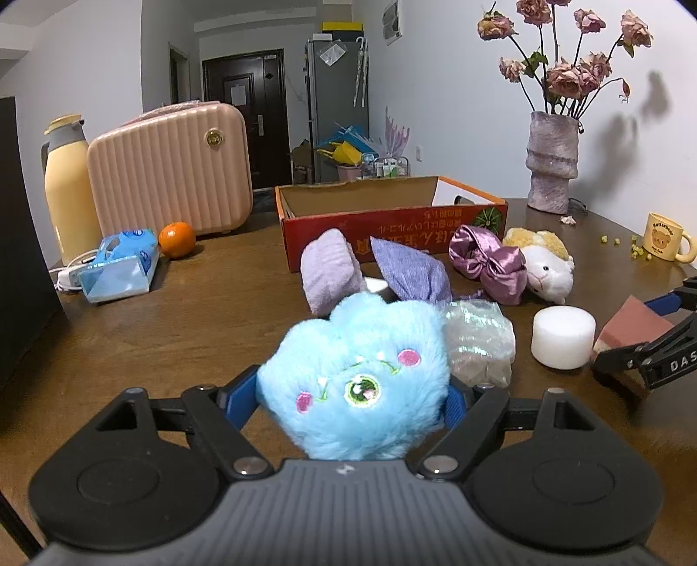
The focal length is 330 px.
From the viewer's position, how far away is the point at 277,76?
3883 mm

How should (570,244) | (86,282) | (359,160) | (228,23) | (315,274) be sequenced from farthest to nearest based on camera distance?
(228,23) > (359,160) > (570,244) > (86,282) > (315,274)

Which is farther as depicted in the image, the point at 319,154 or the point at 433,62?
the point at 319,154

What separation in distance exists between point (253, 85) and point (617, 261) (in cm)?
485.7

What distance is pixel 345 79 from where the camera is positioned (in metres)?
2.613

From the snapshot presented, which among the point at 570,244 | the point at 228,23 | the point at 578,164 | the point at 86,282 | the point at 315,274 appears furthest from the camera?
the point at 228,23

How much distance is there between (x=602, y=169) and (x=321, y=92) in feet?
8.789

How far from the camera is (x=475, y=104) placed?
1203mm

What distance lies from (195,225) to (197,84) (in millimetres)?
4410

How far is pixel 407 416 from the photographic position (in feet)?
0.365

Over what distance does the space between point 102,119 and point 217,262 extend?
2.735 m

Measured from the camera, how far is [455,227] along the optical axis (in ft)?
1.414

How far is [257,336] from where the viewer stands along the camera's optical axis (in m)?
0.297

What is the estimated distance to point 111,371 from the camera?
0.813 ft

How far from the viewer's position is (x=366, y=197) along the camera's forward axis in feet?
2.012

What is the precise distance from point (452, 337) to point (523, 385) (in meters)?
0.081

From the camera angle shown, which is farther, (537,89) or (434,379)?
(537,89)

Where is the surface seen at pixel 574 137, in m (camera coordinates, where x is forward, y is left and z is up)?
(0.548, -0.520, 0.351)

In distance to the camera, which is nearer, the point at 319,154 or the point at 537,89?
the point at 537,89

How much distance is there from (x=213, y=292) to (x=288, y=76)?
4.741m

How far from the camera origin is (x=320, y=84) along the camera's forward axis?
2600 mm

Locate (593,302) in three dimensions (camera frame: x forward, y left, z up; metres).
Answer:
(0.319, -0.306, -0.015)

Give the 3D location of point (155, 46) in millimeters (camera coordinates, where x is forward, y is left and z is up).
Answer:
(1973, 1766, 2258)
